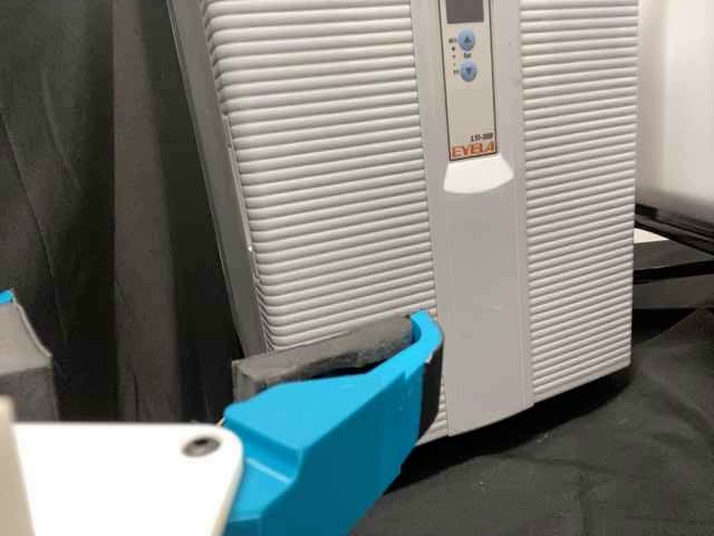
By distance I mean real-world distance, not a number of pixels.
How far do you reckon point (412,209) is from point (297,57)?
12.0 centimetres.

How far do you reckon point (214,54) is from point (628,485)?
41.1 centimetres.

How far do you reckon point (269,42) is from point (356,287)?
16.0 centimetres.

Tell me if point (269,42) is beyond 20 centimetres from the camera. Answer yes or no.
Yes.

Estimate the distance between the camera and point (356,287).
34.0 centimetres.

